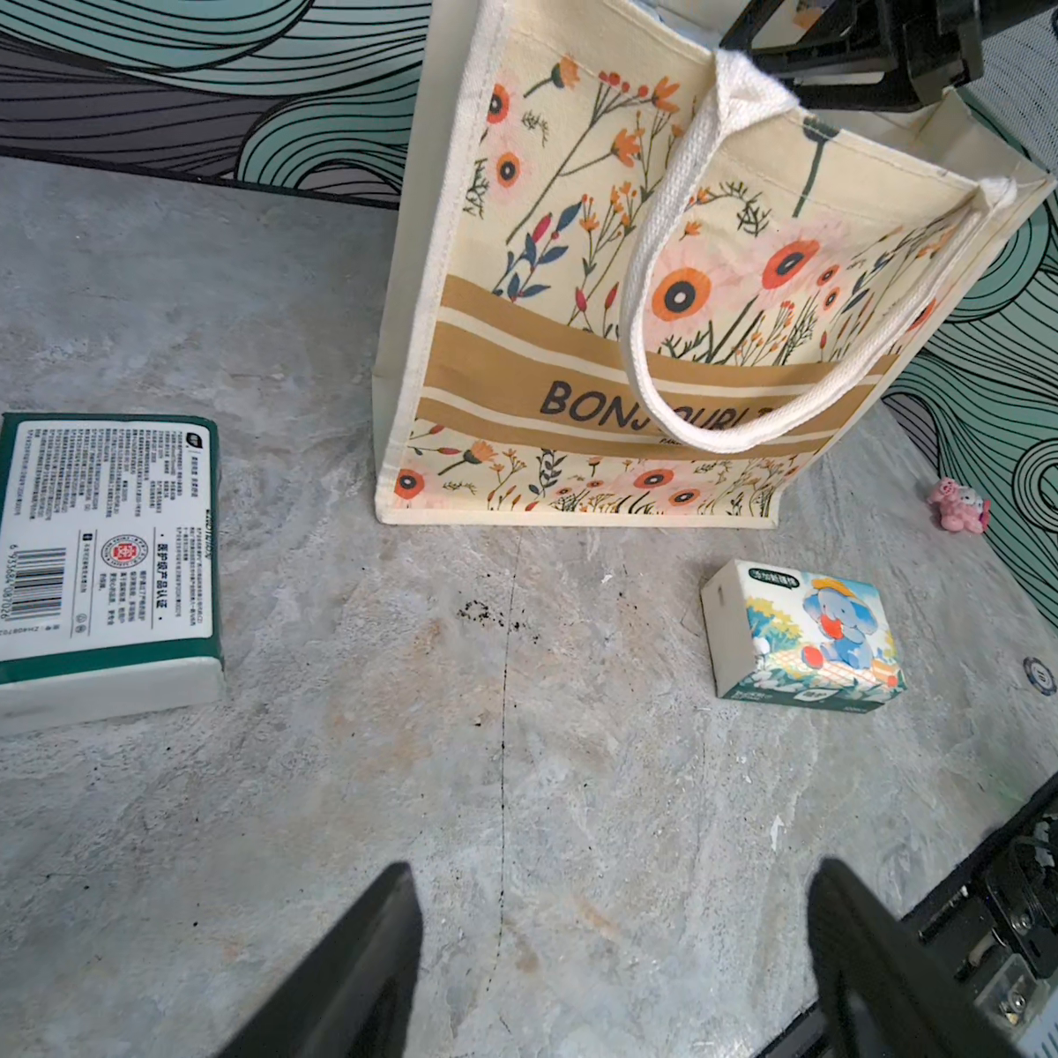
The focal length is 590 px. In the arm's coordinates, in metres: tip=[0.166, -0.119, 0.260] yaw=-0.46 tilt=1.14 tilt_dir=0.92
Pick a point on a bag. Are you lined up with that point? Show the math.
Bag: pixel (675, 270)
Spot straight below the gripper: (407, 965)
Gap right in the image ~ 0.047 m
Gap up in the image ~ 0.258 m
Image right, in the arm's axes = (cos(yaw), sin(yaw)) = (cos(-0.46), sin(-0.46)) = (0.896, -0.444)
Image up, in the arm's axes = (-sin(yaw), cos(yaw)) = (0.444, 0.896)
Move = gap right * image right + gap up * image up = 0.047 * (0.896, -0.444) + 0.258 * (0.444, 0.896) = (0.157, 0.210) m
Goal = tip + move = (0.166, -0.119) + (0.157, 0.210) = (0.323, 0.091) m
Distance to move = sqrt(0.157**2 + 0.210**2) = 0.262 m
Lined up (within 0.02 m)? 0.262 >= 0.02, so no
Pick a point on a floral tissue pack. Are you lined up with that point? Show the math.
Floral tissue pack: pixel (799, 633)
Spot straight below the gripper: (407, 965)
Gap right in the image ~ 0.230 m
Gap up in the image ~ 0.190 m
Image right, in the arm's axes = (cos(yaw), sin(yaw)) = (cos(-0.46), sin(-0.46)) = (0.896, -0.444)
Image up, in the arm's axes = (-sin(yaw), cos(yaw)) = (0.444, 0.896)
Move = gap right * image right + gap up * image up = 0.230 * (0.896, -0.444) + 0.190 * (0.444, 0.896) = (0.290, 0.068) m
Goal = tip + move = (0.166, -0.119) + (0.290, 0.068) = (0.456, -0.051) m
Distance to move = sqrt(0.290**2 + 0.068**2) = 0.298 m
Lined up (within 0.02 m)? 0.298 >= 0.02, so no
